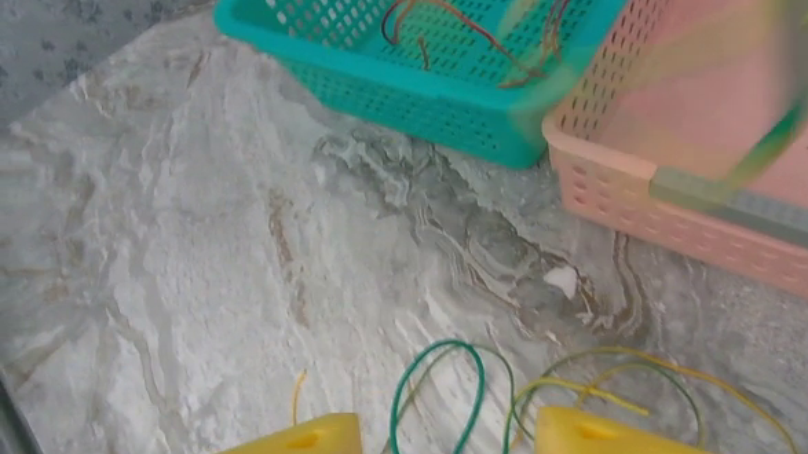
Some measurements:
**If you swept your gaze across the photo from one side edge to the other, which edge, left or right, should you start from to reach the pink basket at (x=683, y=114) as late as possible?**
left

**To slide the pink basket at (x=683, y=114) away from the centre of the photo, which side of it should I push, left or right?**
left

